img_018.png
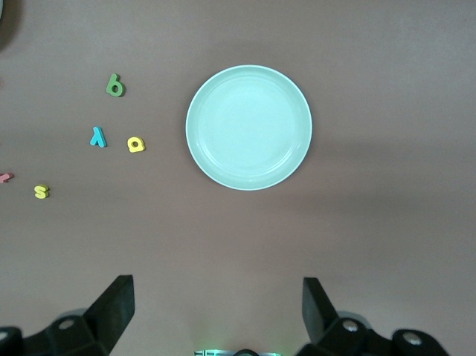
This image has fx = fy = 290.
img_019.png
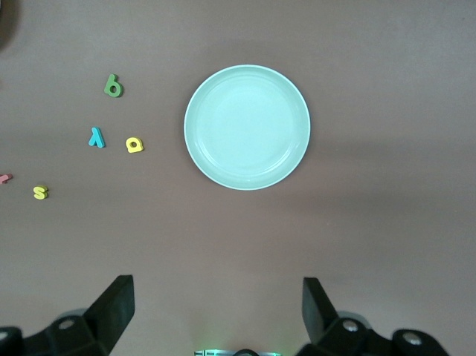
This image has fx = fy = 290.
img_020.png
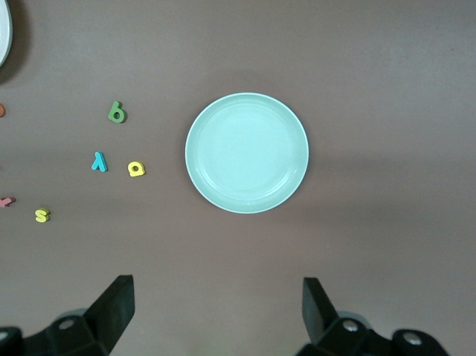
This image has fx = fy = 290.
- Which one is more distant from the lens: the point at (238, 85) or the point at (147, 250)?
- The point at (147, 250) is the more distant one.
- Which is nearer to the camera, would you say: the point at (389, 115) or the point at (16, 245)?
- That's the point at (389, 115).
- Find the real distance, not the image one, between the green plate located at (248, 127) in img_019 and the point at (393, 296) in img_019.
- roughly 453 millimetres
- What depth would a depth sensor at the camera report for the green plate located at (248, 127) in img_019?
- It's roughly 473 millimetres from the lens.
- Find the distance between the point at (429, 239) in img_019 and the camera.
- It's roughly 534 millimetres from the lens.
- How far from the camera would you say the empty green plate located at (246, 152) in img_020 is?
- I'd estimate 484 millimetres.
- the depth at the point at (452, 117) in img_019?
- It's roughly 464 millimetres from the lens.
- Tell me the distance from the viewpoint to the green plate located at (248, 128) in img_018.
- 474 millimetres.
